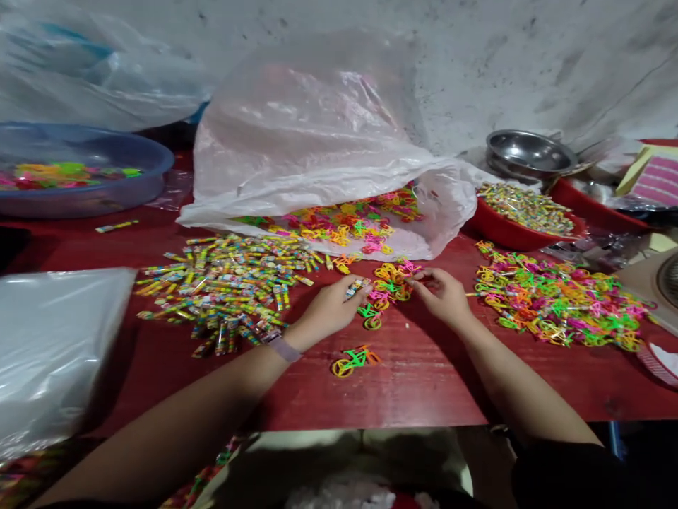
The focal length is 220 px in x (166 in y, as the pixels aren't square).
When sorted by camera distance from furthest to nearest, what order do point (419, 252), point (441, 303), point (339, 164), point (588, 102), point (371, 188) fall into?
point (588, 102) → point (419, 252) → point (339, 164) → point (371, 188) → point (441, 303)

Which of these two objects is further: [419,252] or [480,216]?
[480,216]

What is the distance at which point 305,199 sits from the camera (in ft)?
1.35

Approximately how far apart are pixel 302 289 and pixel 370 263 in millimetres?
167

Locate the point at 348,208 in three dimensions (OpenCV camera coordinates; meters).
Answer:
(0.031, -0.169, 0.620)

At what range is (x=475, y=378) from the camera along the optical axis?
342mm

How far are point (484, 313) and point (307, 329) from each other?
39.3 centimetres

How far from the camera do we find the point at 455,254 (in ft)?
1.87

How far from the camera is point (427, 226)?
0.64 metres

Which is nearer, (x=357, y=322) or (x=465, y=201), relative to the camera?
(x=357, y=322)

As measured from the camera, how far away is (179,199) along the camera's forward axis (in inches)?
23.92

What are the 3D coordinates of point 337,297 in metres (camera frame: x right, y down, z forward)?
(0.000, 0.081, 0.319)

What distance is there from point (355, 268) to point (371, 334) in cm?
18.4

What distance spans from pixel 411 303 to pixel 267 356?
30.5cm

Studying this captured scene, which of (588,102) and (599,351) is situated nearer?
(599,351)

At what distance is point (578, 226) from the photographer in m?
0.57

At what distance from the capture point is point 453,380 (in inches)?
13.28

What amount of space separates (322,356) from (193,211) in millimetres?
401

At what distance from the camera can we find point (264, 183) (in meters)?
0.43

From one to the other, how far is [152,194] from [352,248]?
499 millimetres

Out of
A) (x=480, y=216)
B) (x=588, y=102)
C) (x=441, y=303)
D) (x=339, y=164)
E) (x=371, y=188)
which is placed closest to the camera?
(x=441, y=303)

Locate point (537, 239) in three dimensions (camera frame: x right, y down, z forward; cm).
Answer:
(56.8, -5.7, 54.3)

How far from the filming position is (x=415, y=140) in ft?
3.13
